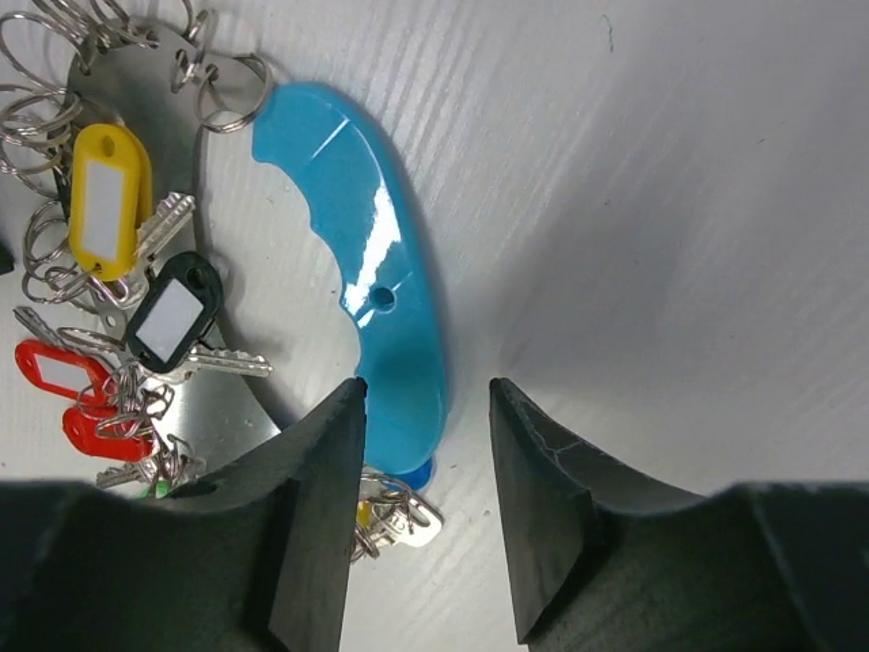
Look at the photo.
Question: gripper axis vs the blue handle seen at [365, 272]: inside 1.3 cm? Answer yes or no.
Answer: no

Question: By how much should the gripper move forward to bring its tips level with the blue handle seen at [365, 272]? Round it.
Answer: 2 cm

